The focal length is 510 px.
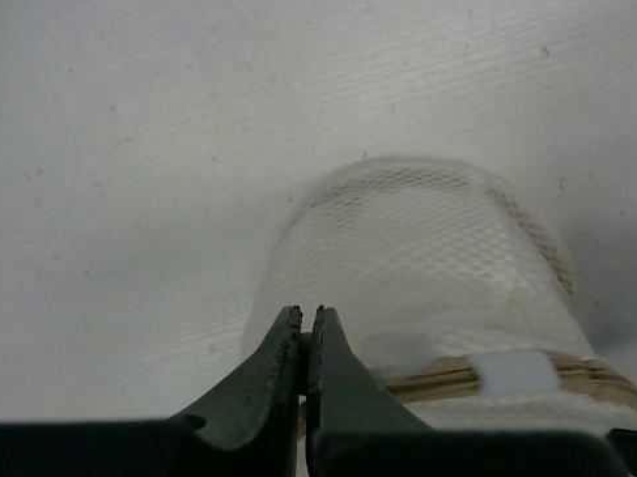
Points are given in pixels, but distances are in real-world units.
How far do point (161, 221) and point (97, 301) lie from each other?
5.9 centimetres

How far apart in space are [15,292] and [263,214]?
0.480ft

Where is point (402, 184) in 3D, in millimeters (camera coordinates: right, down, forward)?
(41, -26, 249)

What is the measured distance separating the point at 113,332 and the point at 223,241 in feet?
0.271

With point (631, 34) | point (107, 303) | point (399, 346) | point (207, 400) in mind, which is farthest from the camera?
point (107, 303)

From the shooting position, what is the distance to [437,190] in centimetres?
24.2

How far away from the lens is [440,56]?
0.804 ft

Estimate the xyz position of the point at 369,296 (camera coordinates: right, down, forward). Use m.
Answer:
(0.020, 0.022, 0.197)

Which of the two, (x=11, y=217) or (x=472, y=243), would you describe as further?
(x=11, y=217)

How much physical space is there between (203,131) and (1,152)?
4.29 inches

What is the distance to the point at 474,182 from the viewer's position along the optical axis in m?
0.250

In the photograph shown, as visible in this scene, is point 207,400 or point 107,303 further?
point 107,303

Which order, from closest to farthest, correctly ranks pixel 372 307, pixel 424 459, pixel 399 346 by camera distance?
pixel 424 459 → pixel 399 346 → pixel 372 307

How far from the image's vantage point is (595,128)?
0.801 feet

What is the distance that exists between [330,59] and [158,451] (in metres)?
0.240

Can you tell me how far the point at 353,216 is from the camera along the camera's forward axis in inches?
9.38

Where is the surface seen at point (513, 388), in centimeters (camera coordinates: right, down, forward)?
(5.4, 4.2, 13.9)

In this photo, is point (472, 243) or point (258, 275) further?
point (258, 275)

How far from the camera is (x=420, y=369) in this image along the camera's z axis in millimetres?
146

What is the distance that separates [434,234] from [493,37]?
0.350ft

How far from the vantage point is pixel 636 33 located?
23.4 cm

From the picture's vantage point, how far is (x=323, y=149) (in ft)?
0.848

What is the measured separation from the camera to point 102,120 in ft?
0.873
